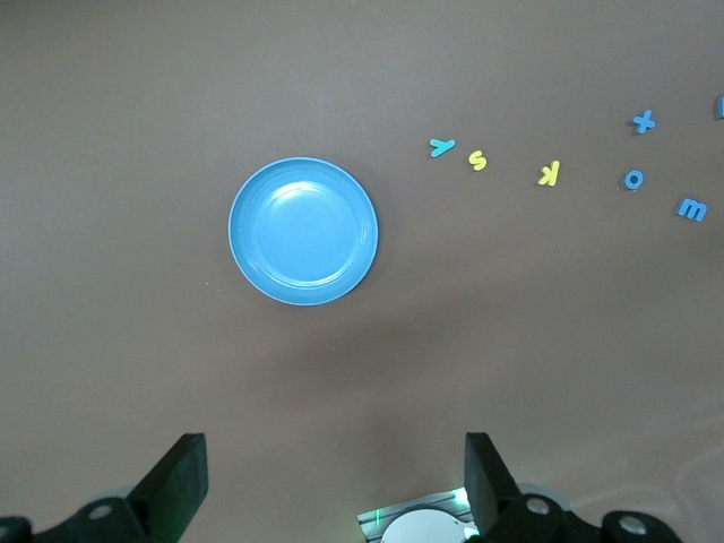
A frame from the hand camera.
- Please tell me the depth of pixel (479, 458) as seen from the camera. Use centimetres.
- I'd estimate 13.0 cm.
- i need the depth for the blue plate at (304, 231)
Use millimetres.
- Maybe 598 mm.
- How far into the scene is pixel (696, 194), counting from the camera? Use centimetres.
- Roughly 60.8 cm from the viewpoint.
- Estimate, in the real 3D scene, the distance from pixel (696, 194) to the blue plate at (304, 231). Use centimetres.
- About 54.9 cm.
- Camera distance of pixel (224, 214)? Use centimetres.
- The depth is 59.6 cm.
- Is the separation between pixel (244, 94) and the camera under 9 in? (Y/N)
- N
